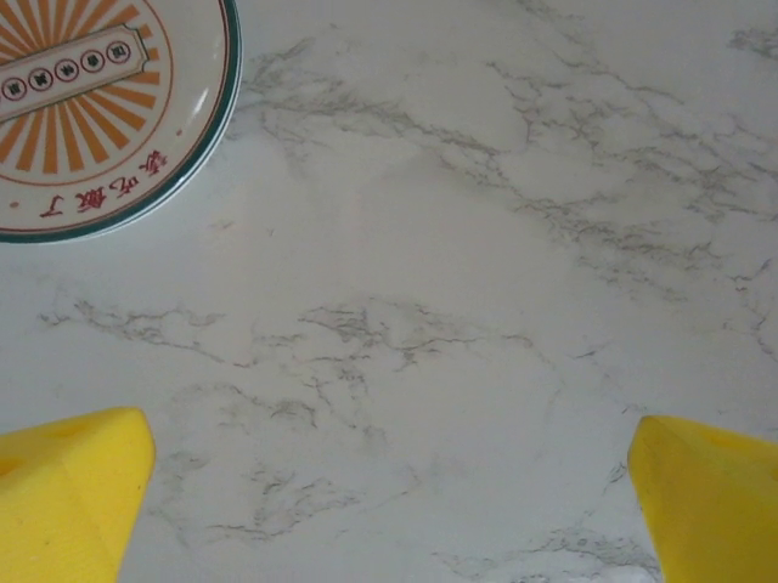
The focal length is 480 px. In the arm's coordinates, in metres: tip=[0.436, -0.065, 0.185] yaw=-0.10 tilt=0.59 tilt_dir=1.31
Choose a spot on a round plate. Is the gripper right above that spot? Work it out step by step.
Round plate: pixel (97, 109)
Spot straight below the gripper: (362, 364)
Error right in the image ~ -0.141 m
Error up in the image ~ 0.134 m
Image right, in the arm's axes = (cos(yaw), sin(yaw)) = (cos(-0.10), sin(-0.10)) = (0.995, -0.100)
Image up, in the arm's axes = (-sin(yaw), cos(yaw)) = (0.100, 0.995)
Move = error right * image right + error up * image up = -0.141 * (0.995, -0.100) + 0.134 * (0.100, 0.995) = (-0.127, 0.147) m
Target = tip + move = (0.436, -0.065) + (-0.127, 0.147) = (0.309, 0.082) m
Length of the move = sqrt((-0.127)**2 + 0.147**2) = 0.194 m
Lined up (within 0.02 m)? 0.194 >= 0.02, so no
